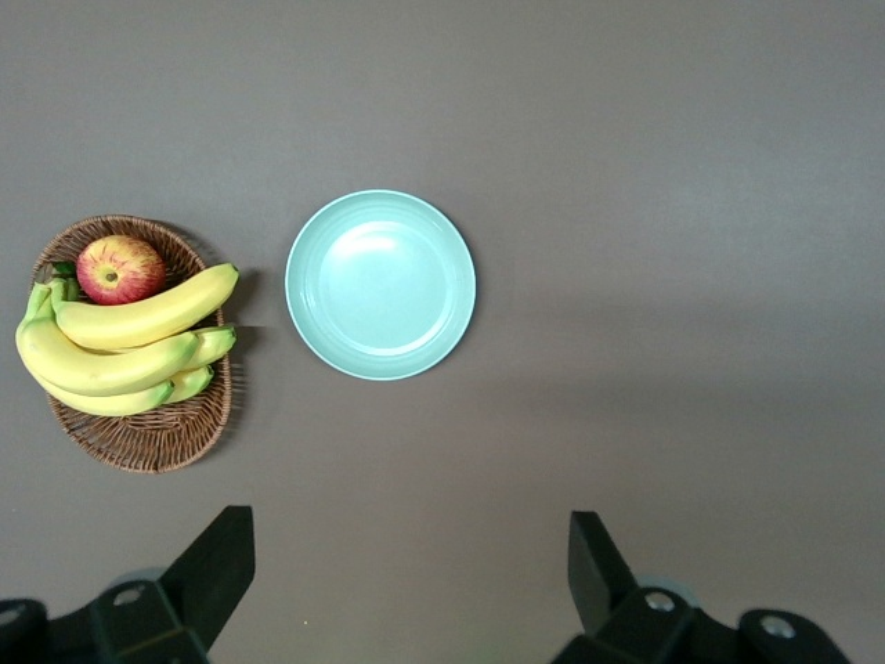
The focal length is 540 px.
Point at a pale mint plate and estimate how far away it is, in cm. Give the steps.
Position in the image: (379, 269)
Opposite edges: (285, 284), (474, 284)
Span in pixels = 474 - 285 = 189 px
True span ≈ 19.8 cm
Depth = focal length × true span / span in pixels = 540 × 19.8 / 189 = 56.6 cm
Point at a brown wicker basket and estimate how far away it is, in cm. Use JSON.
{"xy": [163, 439], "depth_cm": 60.3}
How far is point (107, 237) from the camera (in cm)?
55.1
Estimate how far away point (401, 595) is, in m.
0.648
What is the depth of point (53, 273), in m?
0.541
